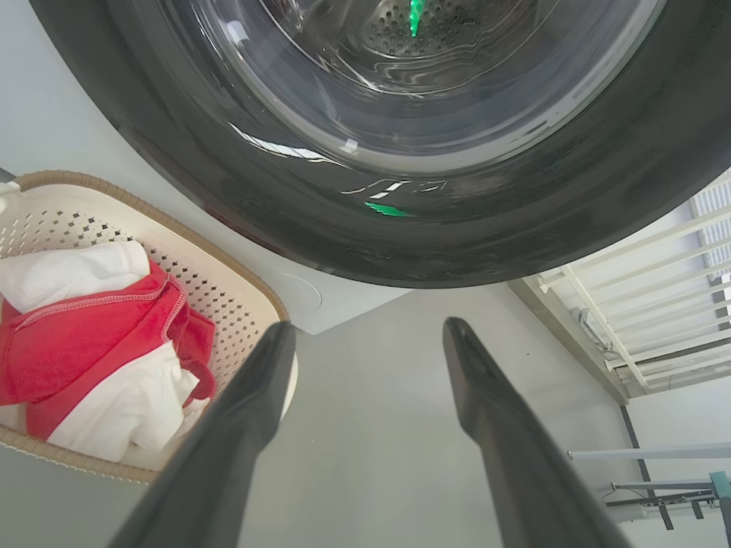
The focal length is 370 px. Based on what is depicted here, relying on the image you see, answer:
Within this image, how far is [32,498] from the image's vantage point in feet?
1.063

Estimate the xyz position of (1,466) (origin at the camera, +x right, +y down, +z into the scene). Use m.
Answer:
(-0.326, 0.173, 0.317)

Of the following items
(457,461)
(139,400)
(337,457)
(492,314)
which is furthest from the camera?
(492,314)

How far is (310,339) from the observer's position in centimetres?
65.1

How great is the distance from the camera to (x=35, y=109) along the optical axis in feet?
1.343

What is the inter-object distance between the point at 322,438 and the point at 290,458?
7.3cm

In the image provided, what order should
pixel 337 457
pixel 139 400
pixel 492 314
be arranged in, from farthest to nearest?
pixel 492 314
pixel 337 457
pixel 139 400

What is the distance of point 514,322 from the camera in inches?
60.73

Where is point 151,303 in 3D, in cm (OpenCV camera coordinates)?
(-21.1, 2.9, 36.9)

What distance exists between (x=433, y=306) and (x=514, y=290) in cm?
77.2

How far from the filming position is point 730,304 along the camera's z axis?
1.620 metres

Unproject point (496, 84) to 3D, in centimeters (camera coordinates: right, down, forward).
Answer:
(11.5, -16.7, 32.3)

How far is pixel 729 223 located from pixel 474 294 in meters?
1.107

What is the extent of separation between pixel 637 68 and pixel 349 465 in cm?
65.1

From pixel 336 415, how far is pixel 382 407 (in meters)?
0.135

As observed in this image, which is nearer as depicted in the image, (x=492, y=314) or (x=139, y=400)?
(x=139, y=400)

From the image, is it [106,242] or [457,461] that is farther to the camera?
[457,461]

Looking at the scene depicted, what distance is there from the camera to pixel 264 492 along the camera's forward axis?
0.493 m

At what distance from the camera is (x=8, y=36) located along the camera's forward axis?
1.169 feet

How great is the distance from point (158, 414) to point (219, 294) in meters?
0.152

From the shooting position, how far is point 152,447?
1.204ft

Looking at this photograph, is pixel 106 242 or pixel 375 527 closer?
pixel 106 242

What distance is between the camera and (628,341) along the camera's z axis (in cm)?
192.0
